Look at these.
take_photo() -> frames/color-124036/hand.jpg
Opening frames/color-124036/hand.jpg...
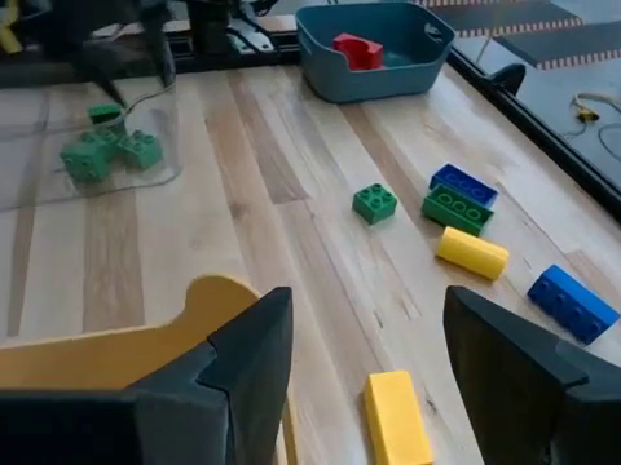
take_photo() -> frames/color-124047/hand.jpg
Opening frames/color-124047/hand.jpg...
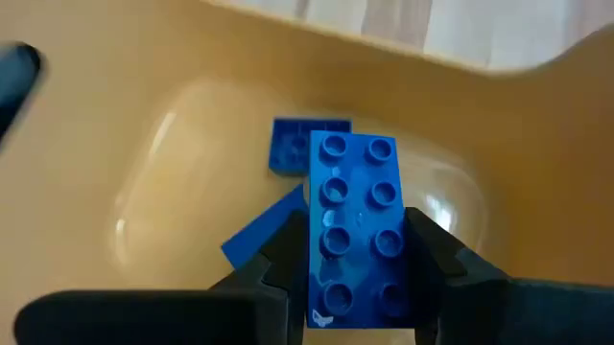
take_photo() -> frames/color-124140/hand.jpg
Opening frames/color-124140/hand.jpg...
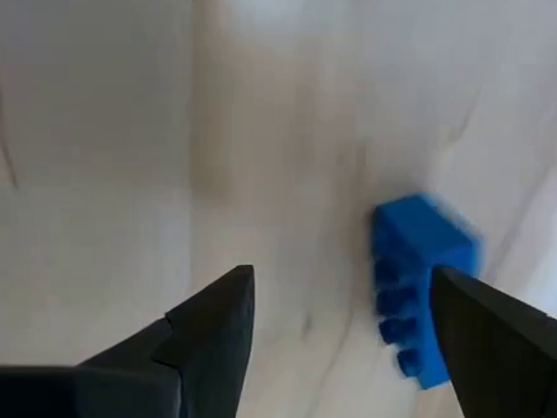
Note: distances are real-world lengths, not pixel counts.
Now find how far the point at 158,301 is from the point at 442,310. 3.5 in
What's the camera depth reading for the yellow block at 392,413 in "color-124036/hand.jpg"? 10.5 in
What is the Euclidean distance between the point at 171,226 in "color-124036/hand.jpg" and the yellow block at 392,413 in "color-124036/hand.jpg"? 10.3 in
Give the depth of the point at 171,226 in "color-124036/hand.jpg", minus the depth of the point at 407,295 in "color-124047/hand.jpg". 13.0 in
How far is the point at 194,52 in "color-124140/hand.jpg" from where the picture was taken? 4.1 in
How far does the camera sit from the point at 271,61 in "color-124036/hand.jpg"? 25.0 in
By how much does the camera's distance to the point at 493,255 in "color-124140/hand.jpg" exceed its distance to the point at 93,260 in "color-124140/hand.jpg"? 2.0 in
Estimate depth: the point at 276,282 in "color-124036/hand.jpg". 14.5 in
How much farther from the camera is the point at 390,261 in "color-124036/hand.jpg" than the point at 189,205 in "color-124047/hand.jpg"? 7.1 in
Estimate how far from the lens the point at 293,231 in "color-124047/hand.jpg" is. 3.5 in
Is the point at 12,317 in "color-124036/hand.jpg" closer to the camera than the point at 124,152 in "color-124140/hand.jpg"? nope
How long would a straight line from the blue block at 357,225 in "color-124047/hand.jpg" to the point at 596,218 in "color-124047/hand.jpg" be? 3.9 in
